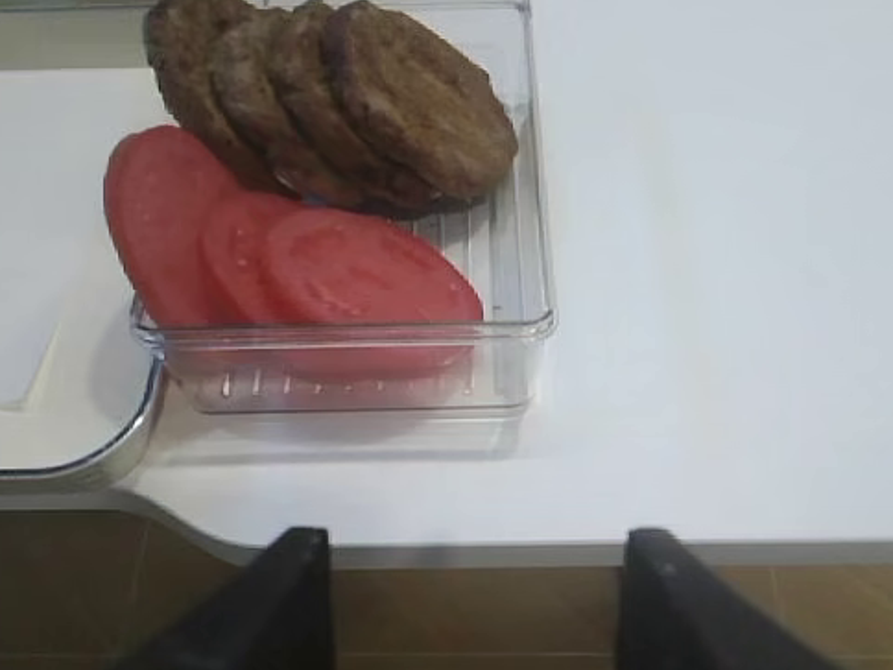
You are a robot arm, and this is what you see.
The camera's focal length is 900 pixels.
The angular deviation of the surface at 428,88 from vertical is 52°.
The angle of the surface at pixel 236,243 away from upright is 63°.
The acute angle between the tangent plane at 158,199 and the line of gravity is 27°.
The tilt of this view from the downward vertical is 39°.
